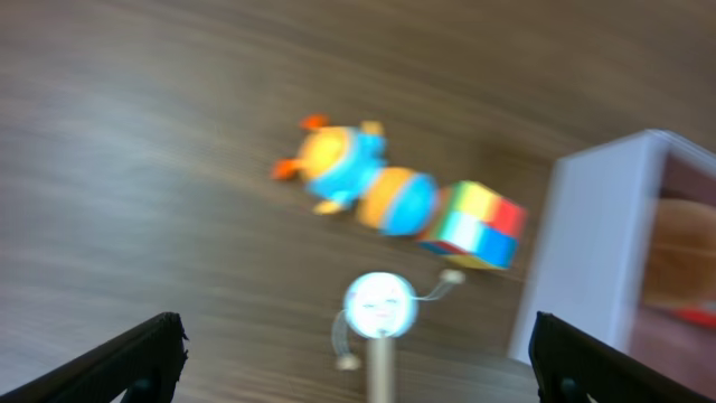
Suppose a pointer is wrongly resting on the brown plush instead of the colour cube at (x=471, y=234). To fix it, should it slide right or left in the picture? left
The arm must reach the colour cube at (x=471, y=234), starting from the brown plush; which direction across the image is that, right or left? left
